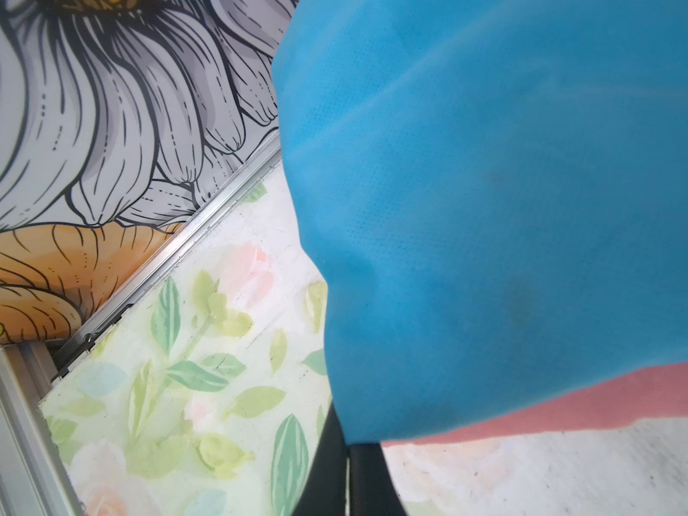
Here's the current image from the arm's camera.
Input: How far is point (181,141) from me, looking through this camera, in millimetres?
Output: 210 millimetres
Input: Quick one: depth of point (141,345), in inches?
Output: 8.3 inches
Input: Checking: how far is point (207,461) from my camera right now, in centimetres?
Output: 19.2 centimetres
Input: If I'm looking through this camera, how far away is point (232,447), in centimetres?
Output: 19.0 centimetres
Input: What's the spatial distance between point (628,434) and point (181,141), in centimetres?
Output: 31.7 centimetres
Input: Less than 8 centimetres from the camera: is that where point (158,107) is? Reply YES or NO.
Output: NO
